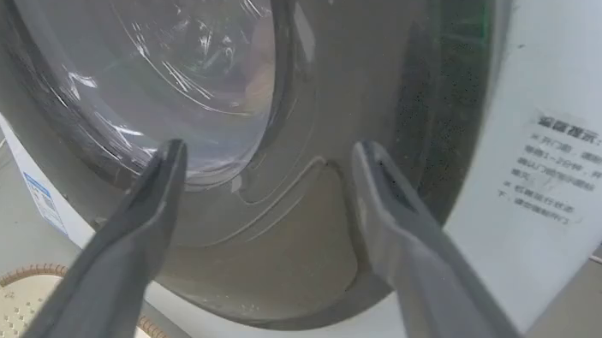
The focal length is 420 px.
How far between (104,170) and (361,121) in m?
0.282

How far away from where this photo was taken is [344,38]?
0.491ft

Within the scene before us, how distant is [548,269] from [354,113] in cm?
12.5

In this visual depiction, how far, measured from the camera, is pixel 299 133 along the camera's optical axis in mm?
188

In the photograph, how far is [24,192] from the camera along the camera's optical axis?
0.739 m

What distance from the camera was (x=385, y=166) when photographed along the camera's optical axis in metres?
0.099

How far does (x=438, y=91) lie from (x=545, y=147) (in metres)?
0.065

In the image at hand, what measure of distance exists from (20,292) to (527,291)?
0.510 m

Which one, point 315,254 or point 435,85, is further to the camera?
point 315,254

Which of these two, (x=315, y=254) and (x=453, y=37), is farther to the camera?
(x=315, y=254)

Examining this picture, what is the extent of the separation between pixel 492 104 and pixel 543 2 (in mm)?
43

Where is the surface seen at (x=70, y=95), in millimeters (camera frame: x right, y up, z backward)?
(-221, 70, -375)

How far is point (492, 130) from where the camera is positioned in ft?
0.608

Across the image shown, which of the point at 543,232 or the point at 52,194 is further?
the point at 52,194

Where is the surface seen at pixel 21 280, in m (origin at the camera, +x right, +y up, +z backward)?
(-0.322, -0.130, -0.460)

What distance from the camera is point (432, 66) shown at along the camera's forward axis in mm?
140

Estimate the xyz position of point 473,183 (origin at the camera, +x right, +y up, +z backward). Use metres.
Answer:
(0.079, -0.006, -0.205)

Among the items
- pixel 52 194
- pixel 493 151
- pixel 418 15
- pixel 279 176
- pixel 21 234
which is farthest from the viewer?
pixel 21 234

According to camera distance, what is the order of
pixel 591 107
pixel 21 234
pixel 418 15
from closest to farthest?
pixel 418 15 < pixel 591 107 < pixel 21 234

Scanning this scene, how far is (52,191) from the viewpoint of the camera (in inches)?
21.66

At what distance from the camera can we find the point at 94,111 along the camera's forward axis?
0.375m

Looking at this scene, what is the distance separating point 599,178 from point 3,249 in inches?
30.76

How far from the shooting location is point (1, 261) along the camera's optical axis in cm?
63.3
